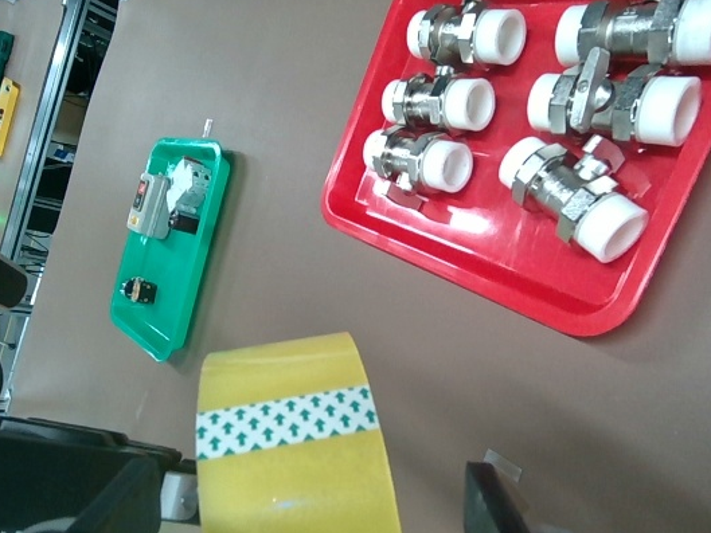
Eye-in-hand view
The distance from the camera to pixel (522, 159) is 14.6 in.
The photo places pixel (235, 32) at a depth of 32.9 in.
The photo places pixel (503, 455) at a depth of 15.3 in.
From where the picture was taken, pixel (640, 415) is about 13.0 in away.
